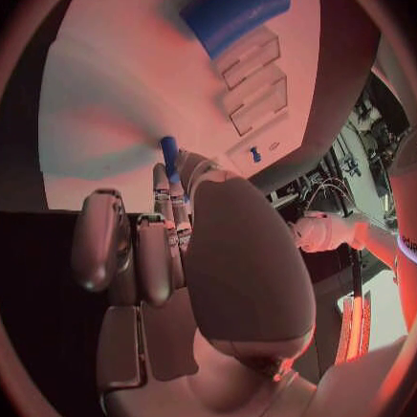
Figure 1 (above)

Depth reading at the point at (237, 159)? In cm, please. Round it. 22 centimetres
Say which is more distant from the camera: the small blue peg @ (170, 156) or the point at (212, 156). The point at (212, 156)
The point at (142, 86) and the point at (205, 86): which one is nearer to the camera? The point at (142, 86)
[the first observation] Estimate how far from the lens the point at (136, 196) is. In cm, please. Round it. 21 centimetres
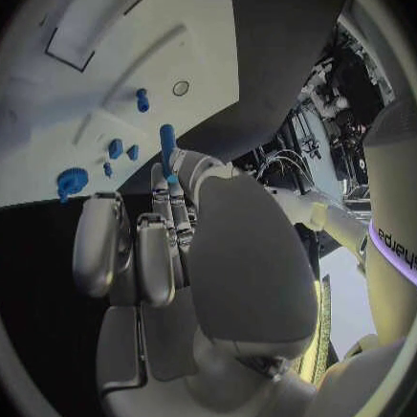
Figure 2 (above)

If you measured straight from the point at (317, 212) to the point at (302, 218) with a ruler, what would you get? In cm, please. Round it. 7 centimetres
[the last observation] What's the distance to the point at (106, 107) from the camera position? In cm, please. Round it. 10 centimetres
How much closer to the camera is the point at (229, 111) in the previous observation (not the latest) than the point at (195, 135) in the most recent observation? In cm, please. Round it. 16 centimetres
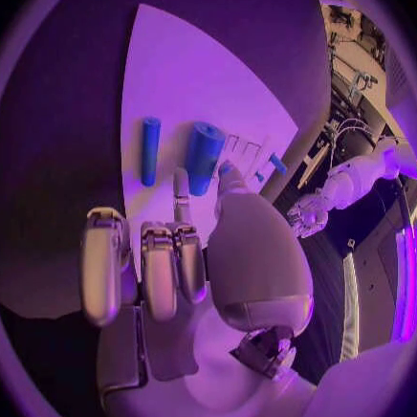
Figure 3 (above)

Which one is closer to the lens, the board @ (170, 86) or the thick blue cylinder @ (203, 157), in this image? The board
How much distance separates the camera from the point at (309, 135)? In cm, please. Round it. 38 centimetres
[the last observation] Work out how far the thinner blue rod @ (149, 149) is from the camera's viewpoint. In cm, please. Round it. 9 centimetres
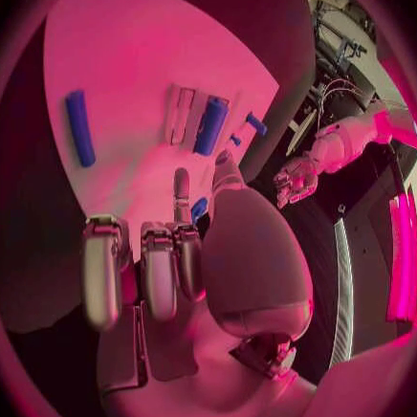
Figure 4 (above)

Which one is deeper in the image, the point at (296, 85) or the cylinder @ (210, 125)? The point at (296, 85)
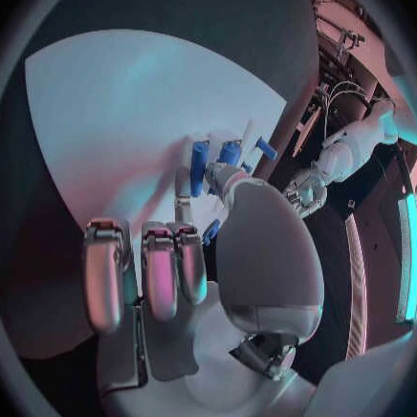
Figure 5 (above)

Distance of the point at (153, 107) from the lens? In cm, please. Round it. 8 centimetres
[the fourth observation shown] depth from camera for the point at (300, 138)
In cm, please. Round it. 120 centimetres
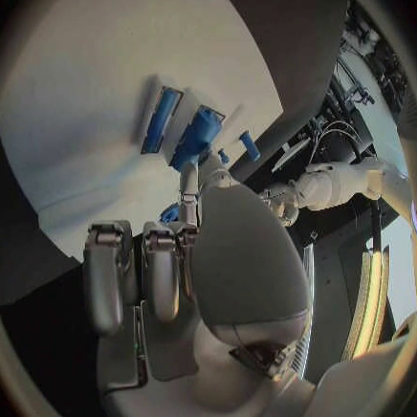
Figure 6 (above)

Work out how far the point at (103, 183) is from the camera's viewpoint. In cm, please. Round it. 11 centimetres
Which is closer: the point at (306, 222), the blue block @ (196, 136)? The blue block @ (196, 136)
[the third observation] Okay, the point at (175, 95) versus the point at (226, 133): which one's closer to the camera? The point at (175, 95)
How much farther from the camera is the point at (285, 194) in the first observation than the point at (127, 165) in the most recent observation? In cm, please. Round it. 133 centimetres
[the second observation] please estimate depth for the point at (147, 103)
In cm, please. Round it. 11 centimetres
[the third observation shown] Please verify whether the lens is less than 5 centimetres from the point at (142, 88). No
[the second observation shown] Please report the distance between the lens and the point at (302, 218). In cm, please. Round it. 39 centimetres
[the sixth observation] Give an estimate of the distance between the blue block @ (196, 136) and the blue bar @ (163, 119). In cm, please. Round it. 3 centimetres
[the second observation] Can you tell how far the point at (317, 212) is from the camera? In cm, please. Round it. 37 centimetres
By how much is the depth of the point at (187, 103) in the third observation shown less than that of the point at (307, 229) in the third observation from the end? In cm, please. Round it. 137 centimetres
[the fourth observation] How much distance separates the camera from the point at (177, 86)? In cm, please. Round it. 10 centimetres
